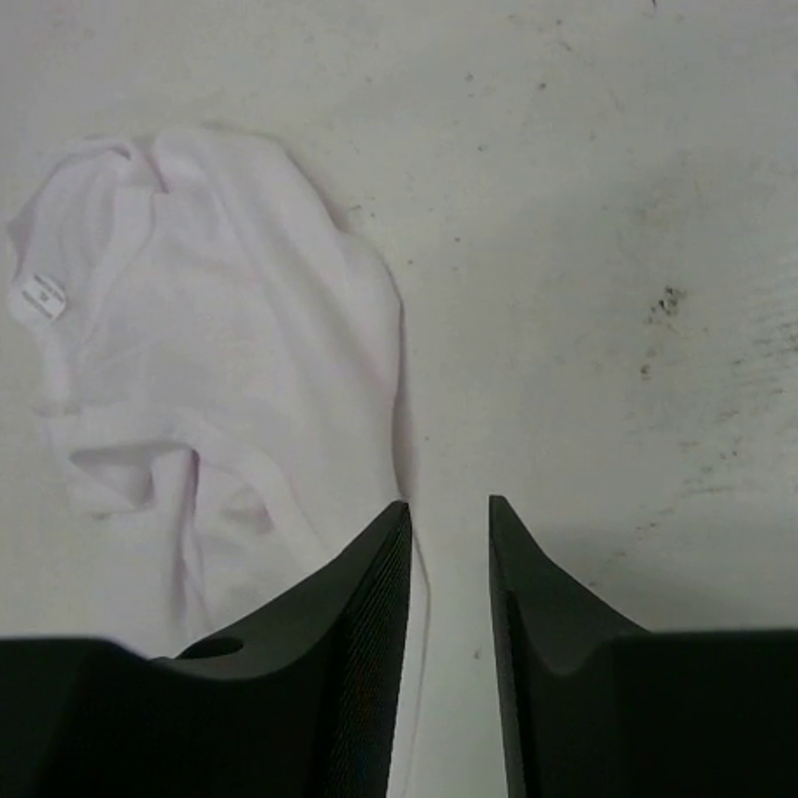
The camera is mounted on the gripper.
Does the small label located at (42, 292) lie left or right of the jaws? left
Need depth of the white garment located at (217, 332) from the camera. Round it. 27 cm
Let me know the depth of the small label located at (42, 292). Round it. 36 cm
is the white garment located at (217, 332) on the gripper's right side no
